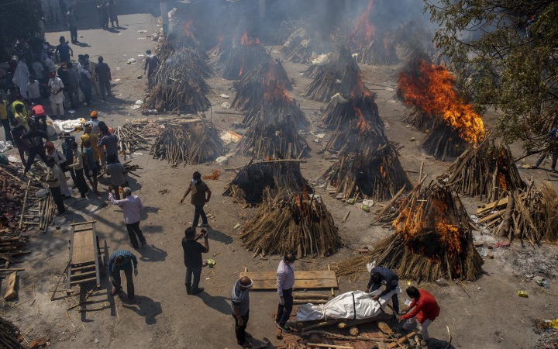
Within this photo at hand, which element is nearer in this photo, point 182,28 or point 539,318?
point 539,318

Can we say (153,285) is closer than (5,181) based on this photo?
Yes

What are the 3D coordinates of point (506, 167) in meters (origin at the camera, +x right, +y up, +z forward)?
(6.36, 0.18, 12.65)

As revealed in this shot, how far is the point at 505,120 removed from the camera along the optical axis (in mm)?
9070

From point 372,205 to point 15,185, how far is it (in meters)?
9.73

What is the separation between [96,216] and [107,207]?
1.60 feet

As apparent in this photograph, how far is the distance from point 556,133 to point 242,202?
949 cm

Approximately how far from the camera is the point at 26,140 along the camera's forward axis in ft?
45.0

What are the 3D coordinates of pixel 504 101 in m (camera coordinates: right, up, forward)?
(4.43, 1.43, 8.87)

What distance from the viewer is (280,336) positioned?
8.37 m

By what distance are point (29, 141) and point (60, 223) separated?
151 inches

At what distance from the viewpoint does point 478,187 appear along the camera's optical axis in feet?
42.2

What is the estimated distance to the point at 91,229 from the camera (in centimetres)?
1024

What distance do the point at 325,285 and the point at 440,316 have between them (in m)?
2.32

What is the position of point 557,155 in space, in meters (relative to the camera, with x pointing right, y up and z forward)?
(8.80, 0.60, 14.30)

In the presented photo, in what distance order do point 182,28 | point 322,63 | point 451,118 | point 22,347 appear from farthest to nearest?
point 182,28 → point 322,63 → point 451,118 → point 22,347

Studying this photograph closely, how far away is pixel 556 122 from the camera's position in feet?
47.6

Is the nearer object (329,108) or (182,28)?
(329,108)

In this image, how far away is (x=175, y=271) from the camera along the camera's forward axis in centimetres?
1001

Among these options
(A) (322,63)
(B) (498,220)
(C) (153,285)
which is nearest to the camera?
(C) (153,285)

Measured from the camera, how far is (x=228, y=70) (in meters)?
22.8

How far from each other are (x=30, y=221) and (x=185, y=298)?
487 centimetres

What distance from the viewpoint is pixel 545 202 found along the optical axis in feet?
35.9
